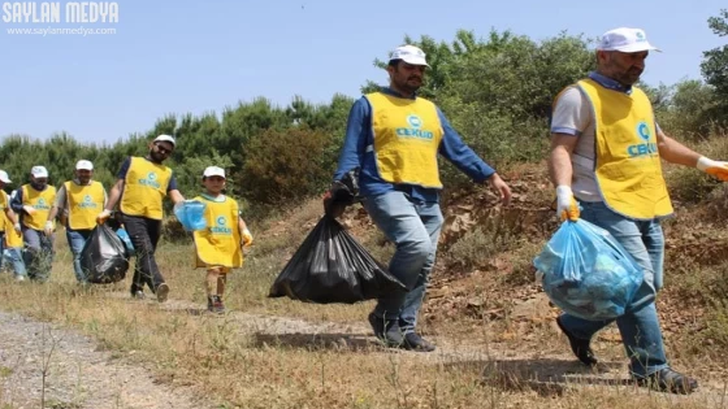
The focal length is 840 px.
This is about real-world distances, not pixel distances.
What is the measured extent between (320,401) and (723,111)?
24.7ft

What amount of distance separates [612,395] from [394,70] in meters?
2.57

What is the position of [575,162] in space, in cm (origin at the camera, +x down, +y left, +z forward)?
(-21, -106, 420)

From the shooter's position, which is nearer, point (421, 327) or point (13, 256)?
point (421, 327)

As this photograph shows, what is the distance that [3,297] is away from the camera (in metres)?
7.97

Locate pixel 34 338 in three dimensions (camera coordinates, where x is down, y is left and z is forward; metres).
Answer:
(0.87, 2.14, 5.41)

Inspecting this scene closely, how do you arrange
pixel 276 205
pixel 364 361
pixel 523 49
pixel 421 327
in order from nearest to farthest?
pixel 364 361, pixel 421 327, pixel 523 49, pixel 276 205

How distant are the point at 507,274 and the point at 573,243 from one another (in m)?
3.38

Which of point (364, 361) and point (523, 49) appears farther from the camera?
point (523, 49)

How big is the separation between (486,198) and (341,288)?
456 centimetres

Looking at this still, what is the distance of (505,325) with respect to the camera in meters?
5.99

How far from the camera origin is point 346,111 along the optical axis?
2197 cm

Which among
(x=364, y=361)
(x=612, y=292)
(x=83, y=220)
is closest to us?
(x=612, y=292)

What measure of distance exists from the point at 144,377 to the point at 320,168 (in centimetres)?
1268

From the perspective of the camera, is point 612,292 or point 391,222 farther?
point 391,222

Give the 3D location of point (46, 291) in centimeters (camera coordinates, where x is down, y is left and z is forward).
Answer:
(81, 294, 769)

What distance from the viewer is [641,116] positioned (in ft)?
13.8

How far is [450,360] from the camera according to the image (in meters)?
4.65

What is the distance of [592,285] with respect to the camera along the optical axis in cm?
366

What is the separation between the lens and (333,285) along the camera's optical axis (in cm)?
481

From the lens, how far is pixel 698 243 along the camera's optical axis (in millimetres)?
6140

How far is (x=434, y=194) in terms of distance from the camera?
210 inches

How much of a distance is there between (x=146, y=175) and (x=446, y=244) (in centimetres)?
319
